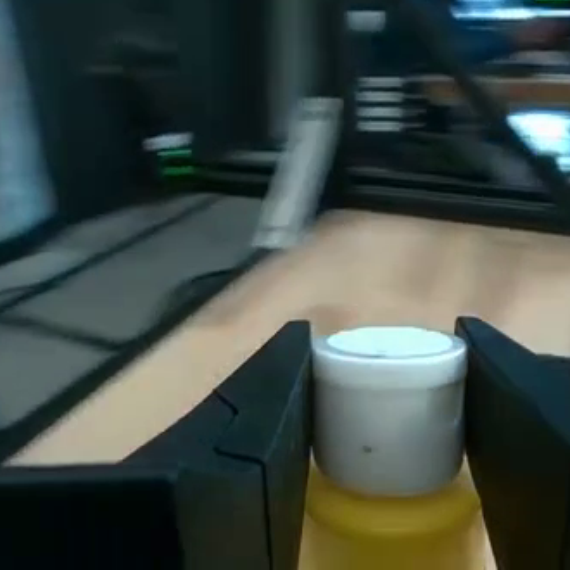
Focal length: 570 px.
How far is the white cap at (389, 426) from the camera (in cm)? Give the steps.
Real span ≈ 2.7 cm
Edge pixels: (389, 327), (389, 494)
Span in pixels = 494 - 327 = 167 px
Distance from the camera = focal length × real span / span in pixels = 570 × 2.7 / 167 = 9.2 cm
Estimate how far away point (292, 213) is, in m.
0.492
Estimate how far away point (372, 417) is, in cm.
8.5
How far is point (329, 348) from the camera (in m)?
0.092
